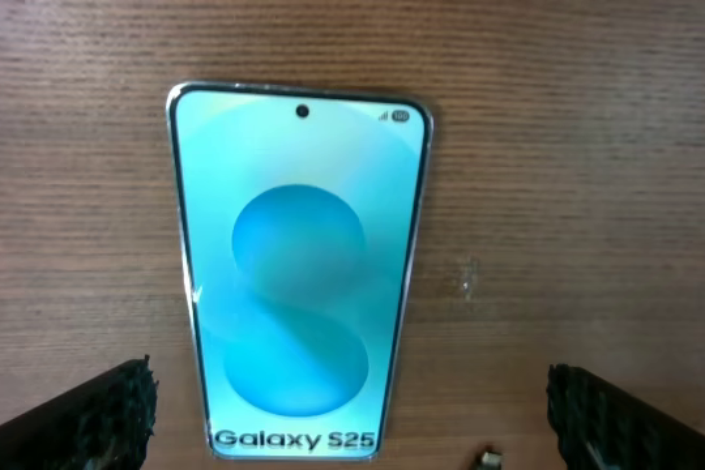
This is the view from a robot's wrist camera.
(1) How distant is the phone @ (299, 161) from the gripper fingertips? Give it in centimeters.
Solution: 6.3 cm, roughly.
